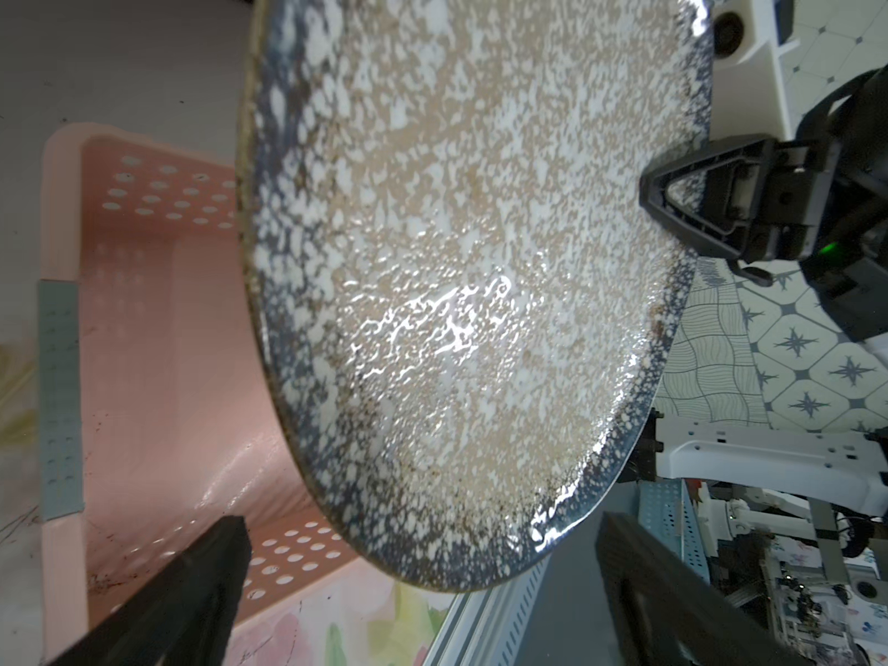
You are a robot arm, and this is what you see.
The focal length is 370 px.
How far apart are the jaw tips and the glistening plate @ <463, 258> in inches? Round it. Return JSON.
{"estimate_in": 3}
